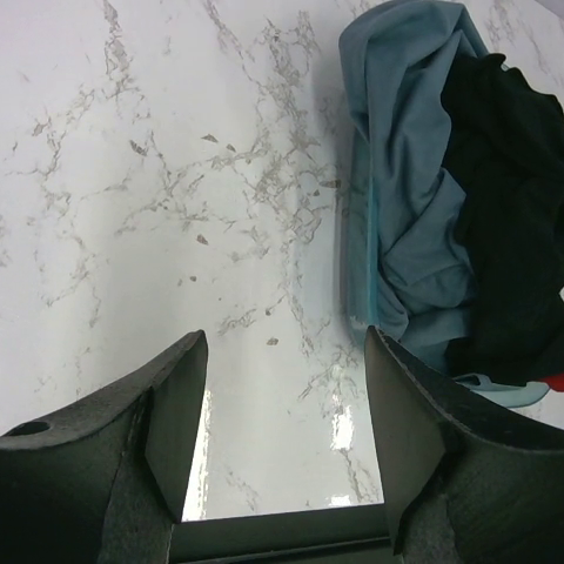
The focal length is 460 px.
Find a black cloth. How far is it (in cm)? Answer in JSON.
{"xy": [529, 173], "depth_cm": 36.1}
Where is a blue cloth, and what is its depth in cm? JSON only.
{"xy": [397, 49], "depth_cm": 36.0}
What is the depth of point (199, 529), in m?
0.343
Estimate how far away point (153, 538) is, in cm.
9.1
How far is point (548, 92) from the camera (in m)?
0.681
